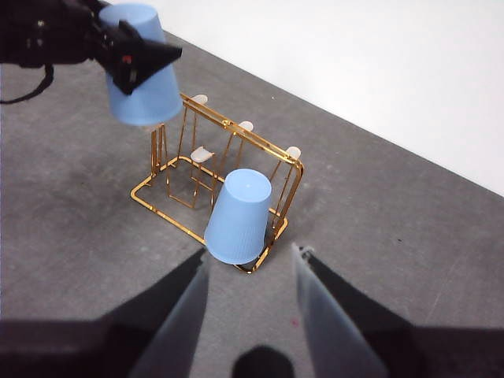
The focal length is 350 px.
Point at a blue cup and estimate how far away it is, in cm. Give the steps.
Pixel: (235, 231)
Edge pixels: (230, 263), (244, 168)
Apparent span = √((244 − 230)² + (263 − 168)²) = 96 px
True span ≈ 12.5 cm
Depth = focal length × true span ÷ apparent span = 350 × 12.5 ÷ 96 = 45.6 cm
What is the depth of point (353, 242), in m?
0.582
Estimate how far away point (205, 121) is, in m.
0.711
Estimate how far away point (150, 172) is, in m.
0.582
